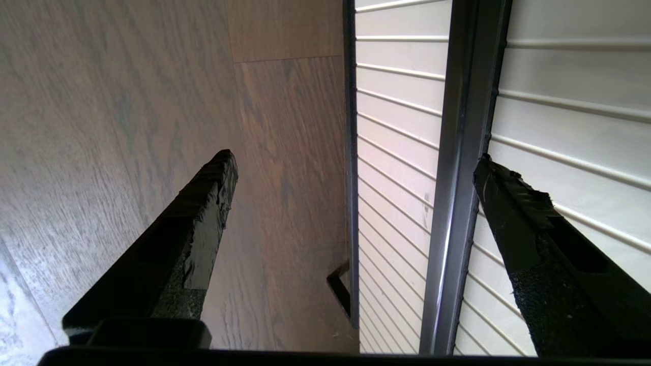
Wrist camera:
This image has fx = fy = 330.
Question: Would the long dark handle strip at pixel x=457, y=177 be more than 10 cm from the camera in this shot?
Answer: Yep

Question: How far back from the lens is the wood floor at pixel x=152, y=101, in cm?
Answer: It's 33.9 cm away.

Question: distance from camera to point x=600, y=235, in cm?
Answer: Maybe 12.0 cm.

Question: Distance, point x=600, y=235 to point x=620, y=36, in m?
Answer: My estimate is 0.068 m.

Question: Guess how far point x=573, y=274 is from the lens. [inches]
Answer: Depth: 2.9 in.

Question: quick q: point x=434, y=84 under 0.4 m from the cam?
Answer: Yep

